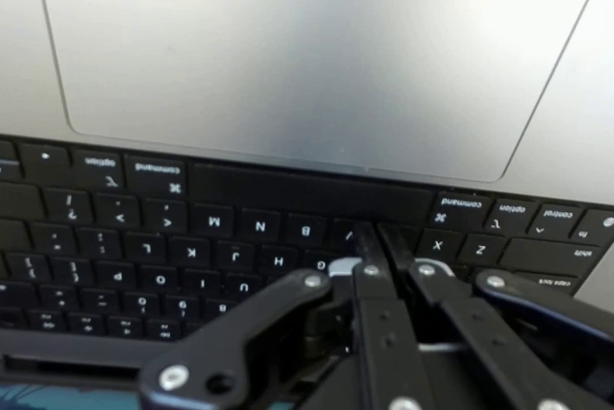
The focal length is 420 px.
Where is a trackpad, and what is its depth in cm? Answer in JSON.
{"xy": [295, 85], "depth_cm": 13.9}
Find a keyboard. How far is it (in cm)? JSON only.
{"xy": [193, 250], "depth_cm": 17.9}
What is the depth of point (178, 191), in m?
0.162
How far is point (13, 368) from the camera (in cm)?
22.0
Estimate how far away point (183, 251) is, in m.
0.180
